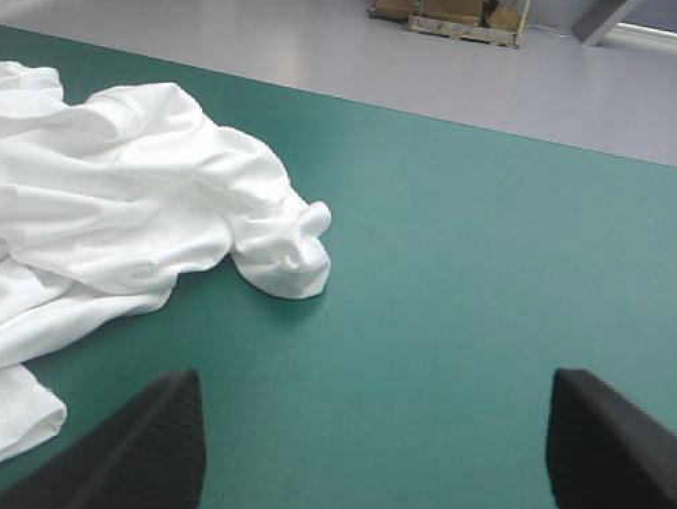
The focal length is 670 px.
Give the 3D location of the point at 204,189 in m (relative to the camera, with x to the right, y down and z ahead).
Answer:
(-0.080, -0.039, 0.405)

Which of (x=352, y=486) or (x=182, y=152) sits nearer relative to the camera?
(x=352, y=486)

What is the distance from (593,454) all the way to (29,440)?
25.1 cm

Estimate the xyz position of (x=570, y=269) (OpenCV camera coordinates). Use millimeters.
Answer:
(167, 11, 478)

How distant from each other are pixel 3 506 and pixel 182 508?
3.7cm

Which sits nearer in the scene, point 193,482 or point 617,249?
point 193,482

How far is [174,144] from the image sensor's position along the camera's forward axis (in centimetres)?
41.0

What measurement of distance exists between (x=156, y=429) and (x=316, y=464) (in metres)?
0.208

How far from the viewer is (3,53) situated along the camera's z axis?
662 millimetres

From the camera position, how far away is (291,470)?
0.961 ft

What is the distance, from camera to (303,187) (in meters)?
0.522

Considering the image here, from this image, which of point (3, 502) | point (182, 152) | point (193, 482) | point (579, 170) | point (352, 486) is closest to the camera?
point (3, 502)

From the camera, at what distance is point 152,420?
0.100 meters

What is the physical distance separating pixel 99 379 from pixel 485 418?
0.615 ft

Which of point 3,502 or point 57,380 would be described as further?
point 57,380

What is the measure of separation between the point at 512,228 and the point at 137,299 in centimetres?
29.3

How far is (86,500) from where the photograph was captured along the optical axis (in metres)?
0.080

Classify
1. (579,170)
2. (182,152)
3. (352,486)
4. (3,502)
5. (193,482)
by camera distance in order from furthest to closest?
(579,170) > (182,152) > (352,486) > (193,482) > (3,502)

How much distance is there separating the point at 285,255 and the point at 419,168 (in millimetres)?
234

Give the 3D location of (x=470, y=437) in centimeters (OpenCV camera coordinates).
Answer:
(6.4, 8.8, 32.4)

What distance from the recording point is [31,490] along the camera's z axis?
0.083m

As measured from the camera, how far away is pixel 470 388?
35.4 centimetres

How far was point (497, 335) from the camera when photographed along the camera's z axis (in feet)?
1.302
